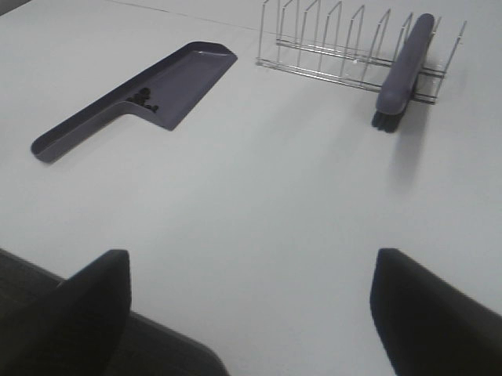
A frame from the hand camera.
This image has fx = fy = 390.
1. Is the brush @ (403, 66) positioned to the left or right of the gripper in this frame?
Measured against the claw, the brush @ (403, 66) lies right.
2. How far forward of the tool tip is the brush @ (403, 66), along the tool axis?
Depth-wise, along the approach, the brush @ (403, 66) lies in front of the fingers by 37.6 cm.
